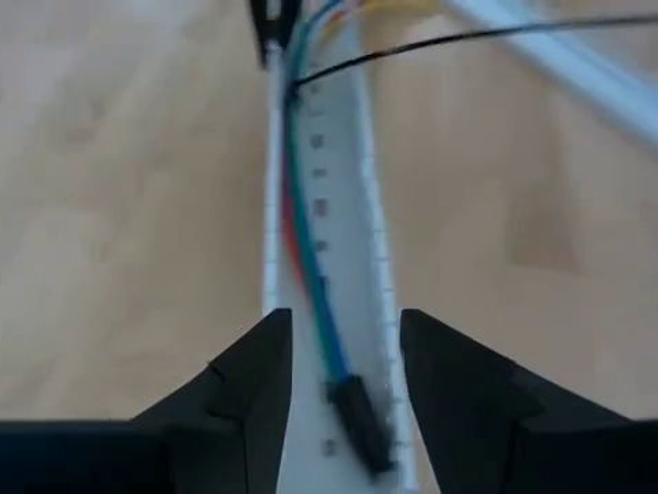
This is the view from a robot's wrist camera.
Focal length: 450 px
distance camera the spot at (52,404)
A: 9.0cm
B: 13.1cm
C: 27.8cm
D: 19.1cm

D

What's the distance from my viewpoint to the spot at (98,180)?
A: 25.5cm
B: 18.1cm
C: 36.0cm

A

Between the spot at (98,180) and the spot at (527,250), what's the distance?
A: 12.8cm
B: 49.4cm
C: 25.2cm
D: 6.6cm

C

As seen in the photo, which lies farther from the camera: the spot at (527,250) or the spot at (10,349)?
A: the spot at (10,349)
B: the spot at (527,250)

B

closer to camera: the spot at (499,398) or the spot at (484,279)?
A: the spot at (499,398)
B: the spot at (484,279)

A

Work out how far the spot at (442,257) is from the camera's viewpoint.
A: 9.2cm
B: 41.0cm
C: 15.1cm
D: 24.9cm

D

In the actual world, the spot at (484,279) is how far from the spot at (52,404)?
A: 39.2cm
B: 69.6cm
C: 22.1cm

C

